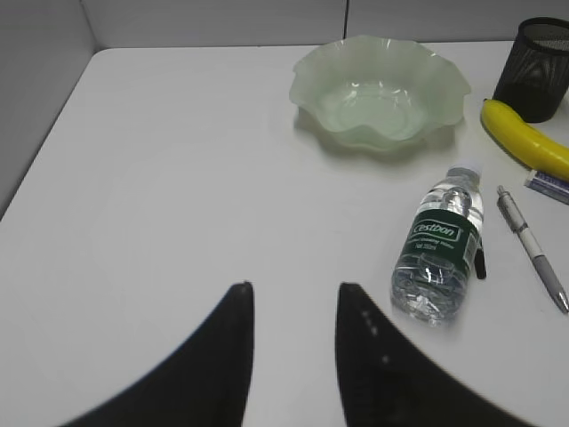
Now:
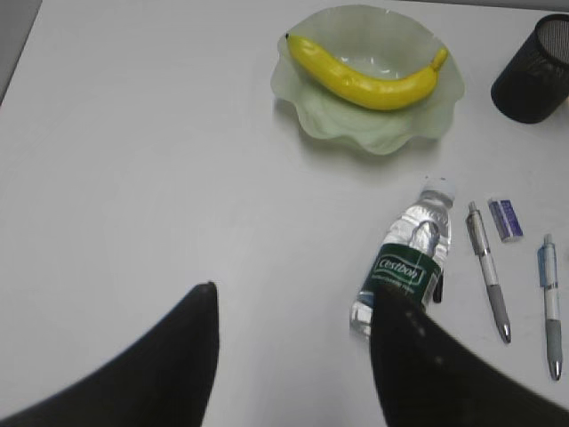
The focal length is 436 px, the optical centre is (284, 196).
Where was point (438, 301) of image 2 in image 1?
[483, 277]
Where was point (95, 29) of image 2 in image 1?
[129, 80]
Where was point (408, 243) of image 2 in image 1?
[440, 207]
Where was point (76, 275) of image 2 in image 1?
[106, 271]
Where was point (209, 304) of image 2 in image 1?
on the gripper
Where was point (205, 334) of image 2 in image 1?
on the gripper
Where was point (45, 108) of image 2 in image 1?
[82, 138]
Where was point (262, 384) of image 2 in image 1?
[303, 365]
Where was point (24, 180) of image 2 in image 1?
[59, 194]
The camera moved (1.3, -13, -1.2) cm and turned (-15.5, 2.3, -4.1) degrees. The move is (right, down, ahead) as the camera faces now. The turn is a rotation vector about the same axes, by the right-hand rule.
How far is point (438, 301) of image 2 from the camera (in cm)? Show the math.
Same point in image 1: (483, 277)
Lens distortion: small
Without the rotation = (483, 277) rotated by (15.5, -2.3, 4.1) degrees = (457, 171)
Disparity in y = 171 − 301 = -130 px
Pixels from centre = 171 − 196 = -25 px
Depth = (focal length × move down − pixels from centre × move ahead) / disparity = (436 × (-13) − (-25) × (-1.2)) / (-130) = (-5668 − 30) / (-130) = -5698 / (-130) = 43.8 cm
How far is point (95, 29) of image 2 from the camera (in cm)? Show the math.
Same point in image 1: (129, 80)
Lens distortion: small
Without the rotation = (129, 80) rotated by (15.5, -2.3, 4.1) degrees = (103, -77)
Disparity in y = -77 − 29 = -106 px
Pixels from centre = -77 − 196 = -273 px
Depth = (focal length × move down − pixels from centre × move ahead) / disparity = (436 × (-13) − (-273) × (-1.2)) / (-106) = (-5668 − 327.6) / (-106) = -5995.6 / (-106) = 56.6 cm
